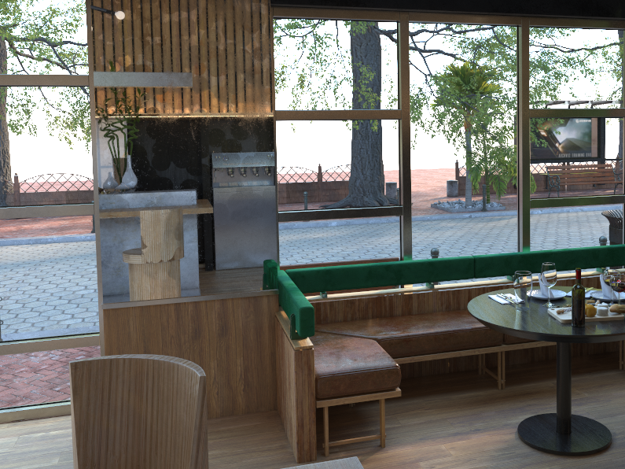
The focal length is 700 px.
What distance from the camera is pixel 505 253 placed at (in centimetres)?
511

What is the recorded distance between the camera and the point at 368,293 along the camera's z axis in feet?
16.2

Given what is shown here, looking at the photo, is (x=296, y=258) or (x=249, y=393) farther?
(x=296, y=258)

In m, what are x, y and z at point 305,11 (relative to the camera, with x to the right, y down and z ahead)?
(-0.06, -1.52, 4.72)

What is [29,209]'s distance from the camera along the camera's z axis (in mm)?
4586

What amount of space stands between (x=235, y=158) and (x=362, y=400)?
164cm

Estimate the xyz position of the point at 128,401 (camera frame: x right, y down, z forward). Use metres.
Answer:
(-0.53, 0.48, 2.17)

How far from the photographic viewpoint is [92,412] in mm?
2168

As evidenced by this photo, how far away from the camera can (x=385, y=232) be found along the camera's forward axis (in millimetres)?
5097

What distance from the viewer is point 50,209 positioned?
15.1ft

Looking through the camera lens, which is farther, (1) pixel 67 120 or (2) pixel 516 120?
(2) pixel 516 120

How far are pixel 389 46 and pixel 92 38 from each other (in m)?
1.98

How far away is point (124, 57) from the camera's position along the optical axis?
4.20 meters

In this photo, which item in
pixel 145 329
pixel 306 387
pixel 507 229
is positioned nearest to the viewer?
pixel 306 387

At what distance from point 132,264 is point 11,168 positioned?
101 centimetres

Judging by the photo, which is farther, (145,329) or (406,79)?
(406,79)

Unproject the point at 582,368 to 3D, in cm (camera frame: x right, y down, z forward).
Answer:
(199, 100, 504)

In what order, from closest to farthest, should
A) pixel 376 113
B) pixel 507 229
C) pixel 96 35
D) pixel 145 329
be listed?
pixel 96 35, pixel 145 329, pixel 376 113, pixel 507 229

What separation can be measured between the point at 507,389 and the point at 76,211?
3.06 m

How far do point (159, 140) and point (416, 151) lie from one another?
6.01ft

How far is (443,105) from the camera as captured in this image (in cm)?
505

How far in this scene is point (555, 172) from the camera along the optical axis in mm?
5293

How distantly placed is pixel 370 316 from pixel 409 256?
528mm
